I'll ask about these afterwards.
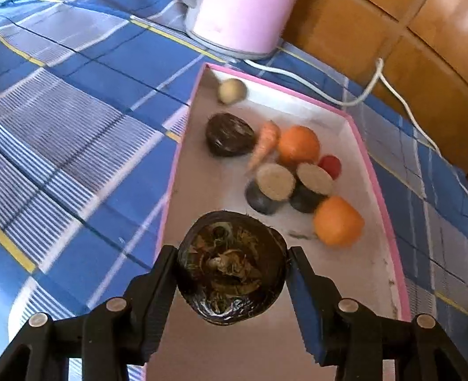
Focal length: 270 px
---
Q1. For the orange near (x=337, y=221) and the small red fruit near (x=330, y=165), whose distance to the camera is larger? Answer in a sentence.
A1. When the orange near (x=337, y=221) and the small red fruit near (x=330, y=165) are compared by camera distance, the farther is the small red fruit.

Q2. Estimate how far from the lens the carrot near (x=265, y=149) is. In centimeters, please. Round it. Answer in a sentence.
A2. As far as I can tell, the carrot near (x=265, y=149) is 23 centimetres from the camera.

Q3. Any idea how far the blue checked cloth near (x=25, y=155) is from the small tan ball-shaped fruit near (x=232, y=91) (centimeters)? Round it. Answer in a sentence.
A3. The vector from the blue checked cloth near (x=25, y=155) to the small tan ball-shaped fruit near (x=232, y=91) has a length of 20 centimetres.

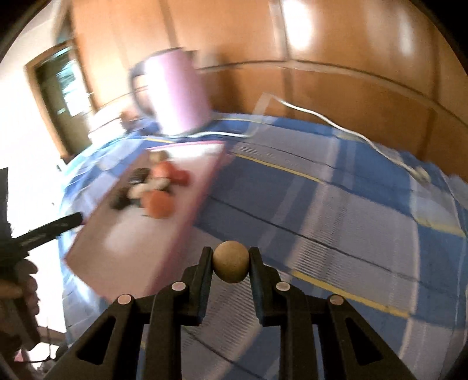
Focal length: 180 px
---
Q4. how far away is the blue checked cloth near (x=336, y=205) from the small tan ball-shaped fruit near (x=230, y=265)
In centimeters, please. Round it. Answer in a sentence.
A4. The real-world distance between the small tan ball-shaped fruit near (x=230, y=265) and the blue checked cloth near (x=336, y=205) is approximately 19 centimetres.

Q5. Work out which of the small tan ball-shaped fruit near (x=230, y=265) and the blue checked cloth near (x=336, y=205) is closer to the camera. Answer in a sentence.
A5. Between the small tan ball-shaped fruit near (x=230, y=265) and the blue checked cloth near (x=336, y=205), the one closer to the camera is the small tan ball-shaped fruit.

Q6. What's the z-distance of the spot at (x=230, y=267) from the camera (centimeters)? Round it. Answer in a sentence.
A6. As far as I can tell, the spot at (x=230, y=267) is 10 centimetres from the camera.

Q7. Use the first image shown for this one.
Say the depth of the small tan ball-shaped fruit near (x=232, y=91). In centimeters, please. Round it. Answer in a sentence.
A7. In camera coordinates, the small tan ball-shaped fruit near (x=232, y=91) has a depth of 26 centimetres.

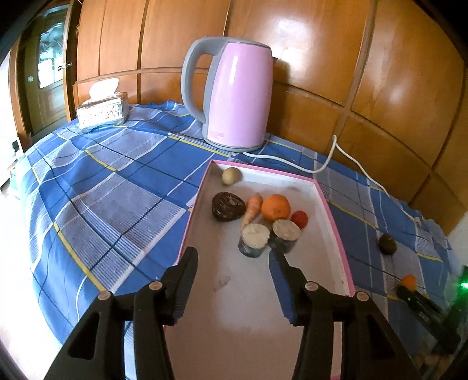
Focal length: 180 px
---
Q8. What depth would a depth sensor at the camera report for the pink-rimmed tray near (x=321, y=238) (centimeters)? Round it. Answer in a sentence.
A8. The pink-rimmed tray near (x=321, y=238) is at a depth of 23 centimetres.

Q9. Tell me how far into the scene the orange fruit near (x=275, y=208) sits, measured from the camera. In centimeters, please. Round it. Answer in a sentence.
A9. The estimated depth of the orange fruit near (x=275, y=208) from the camera is 22 centimetres.

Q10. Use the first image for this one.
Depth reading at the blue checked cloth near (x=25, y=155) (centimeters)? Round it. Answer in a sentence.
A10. Relative to the camera, the blue checked cloth near (x=25, y=155) sits at a depth of 16 centimetres.

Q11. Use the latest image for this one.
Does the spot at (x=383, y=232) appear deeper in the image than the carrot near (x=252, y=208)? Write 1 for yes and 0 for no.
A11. 1

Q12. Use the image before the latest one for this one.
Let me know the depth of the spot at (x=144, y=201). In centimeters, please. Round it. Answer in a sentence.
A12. The camera sees the spot at (x=144, y=201) at a depth of 22 centimetres.

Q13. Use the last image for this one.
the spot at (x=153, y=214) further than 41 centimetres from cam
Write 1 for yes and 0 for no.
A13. 0

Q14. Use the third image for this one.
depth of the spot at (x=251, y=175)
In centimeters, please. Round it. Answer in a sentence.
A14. The depth of the spot at (x=251, y=175) is 30 centimetres.

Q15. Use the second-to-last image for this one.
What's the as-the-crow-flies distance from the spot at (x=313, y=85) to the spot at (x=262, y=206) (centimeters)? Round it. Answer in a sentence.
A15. Measured in 3D, the distance from the spot at (x=313, y=85) to the spot at (x=262, y=206) is 34 centimetres.

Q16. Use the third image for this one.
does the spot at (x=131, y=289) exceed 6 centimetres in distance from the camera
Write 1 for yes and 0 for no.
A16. 1

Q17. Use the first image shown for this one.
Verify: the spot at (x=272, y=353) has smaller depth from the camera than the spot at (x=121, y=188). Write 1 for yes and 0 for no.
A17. 1

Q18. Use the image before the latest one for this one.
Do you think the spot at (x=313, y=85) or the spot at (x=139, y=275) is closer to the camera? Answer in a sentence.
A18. Of the spot at (x=313, y=85) and the spot at (x=139, y=275), the lower depth value goes to the spot at (x=139, y=275).

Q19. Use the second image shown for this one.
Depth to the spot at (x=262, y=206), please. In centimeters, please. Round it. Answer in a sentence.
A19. Measured from the camera, the spot at (x=262, y=206) is 24 centimetres away.

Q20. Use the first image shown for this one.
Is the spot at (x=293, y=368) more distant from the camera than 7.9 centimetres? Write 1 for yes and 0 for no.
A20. 1

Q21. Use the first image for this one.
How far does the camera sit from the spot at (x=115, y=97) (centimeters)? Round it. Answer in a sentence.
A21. Relative to the camera, the spot at (x=115, y=97) sits at a depth of 23 centimetres.

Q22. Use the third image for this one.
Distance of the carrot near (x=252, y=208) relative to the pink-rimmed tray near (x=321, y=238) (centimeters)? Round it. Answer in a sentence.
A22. Between the pink-rimmed tray near (x=321, y=238) and the carrot near (x=252, y=208), the distance is 11 centimetres.

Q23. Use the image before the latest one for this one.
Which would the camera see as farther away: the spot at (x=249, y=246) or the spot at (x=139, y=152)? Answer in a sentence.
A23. Out of the spot at (x=249, y=246) and the spot at (x=139, y=152), the one further from the camera is the spot at (x=139, y=152).

